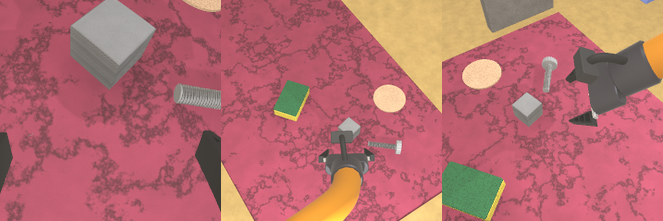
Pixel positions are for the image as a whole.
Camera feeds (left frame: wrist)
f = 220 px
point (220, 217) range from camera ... 0.17 m
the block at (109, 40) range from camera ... 0.15 m
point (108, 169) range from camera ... 0.17 m
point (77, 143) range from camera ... 0.17 m
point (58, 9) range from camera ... 0.20 m
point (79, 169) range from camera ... 0.16 m
